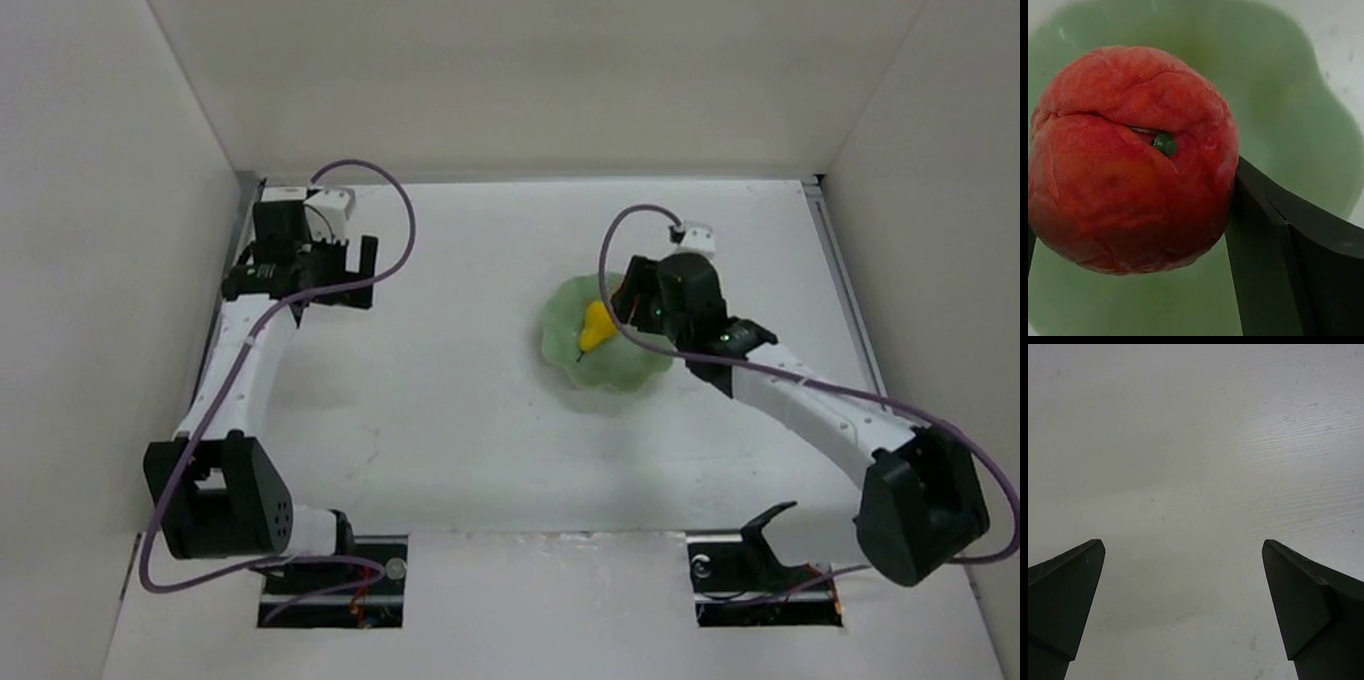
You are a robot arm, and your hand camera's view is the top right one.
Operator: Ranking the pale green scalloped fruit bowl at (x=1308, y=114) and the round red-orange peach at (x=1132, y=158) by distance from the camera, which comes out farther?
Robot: The pale green scalloped fruit bowl.
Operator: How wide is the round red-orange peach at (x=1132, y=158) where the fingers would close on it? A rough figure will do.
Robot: Roughly 2 in.
